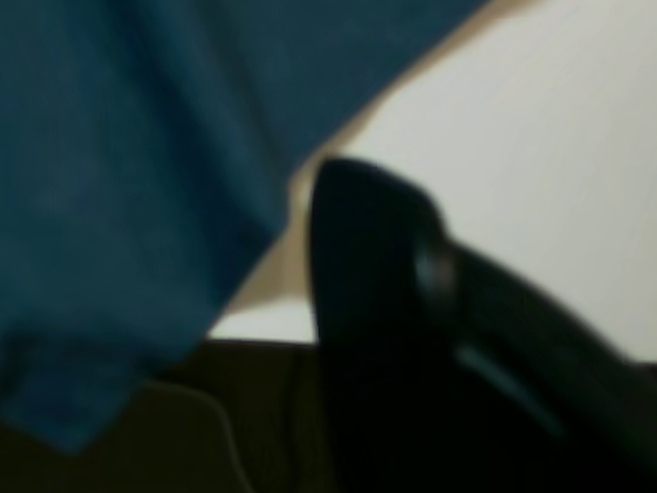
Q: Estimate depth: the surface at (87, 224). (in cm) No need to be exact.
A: It's roughly 17 centimeters from the lens.
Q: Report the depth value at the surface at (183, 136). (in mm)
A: Its depth is about 176 millimeters.
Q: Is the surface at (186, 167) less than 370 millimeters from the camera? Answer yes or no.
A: Yes
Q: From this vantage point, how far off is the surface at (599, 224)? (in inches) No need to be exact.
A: Maybe 8 inches.
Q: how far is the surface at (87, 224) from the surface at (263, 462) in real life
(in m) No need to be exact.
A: Approximately 0.87 meters.
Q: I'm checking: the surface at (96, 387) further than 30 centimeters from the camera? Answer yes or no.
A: No
